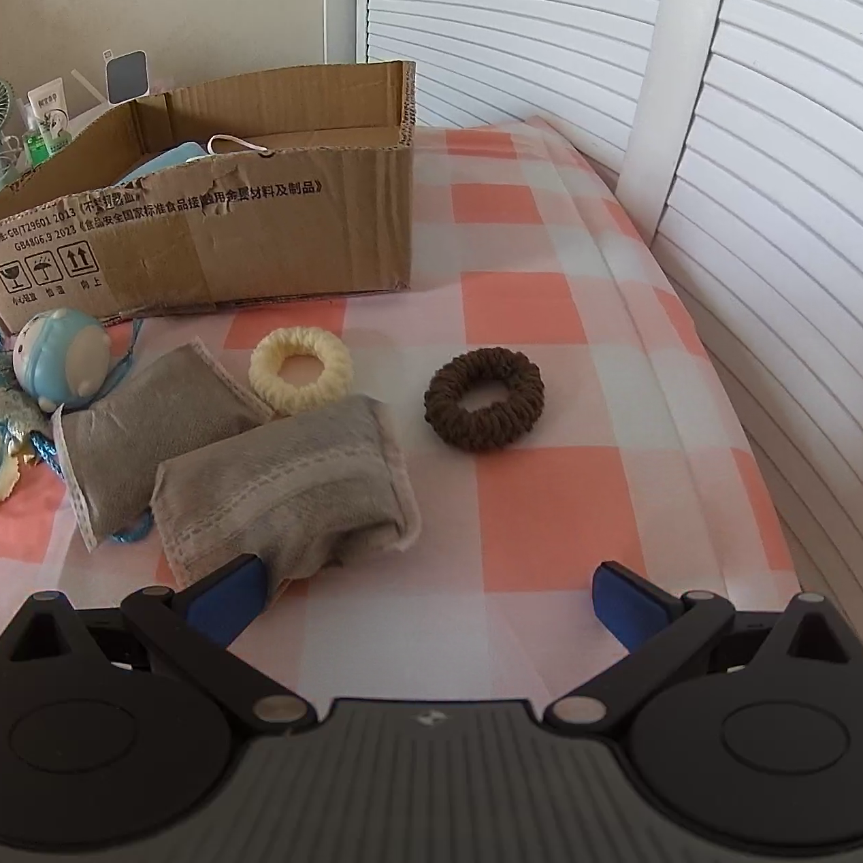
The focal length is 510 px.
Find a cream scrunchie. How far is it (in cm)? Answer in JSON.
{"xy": [280, 345], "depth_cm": 20.7}
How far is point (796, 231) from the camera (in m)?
0.228
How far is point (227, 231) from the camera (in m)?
0.196
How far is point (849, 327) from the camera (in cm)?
21.8
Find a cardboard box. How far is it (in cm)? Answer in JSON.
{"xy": [310, 216], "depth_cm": 19.6}
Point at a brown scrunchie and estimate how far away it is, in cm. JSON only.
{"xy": [488, 428], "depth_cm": 17.9}
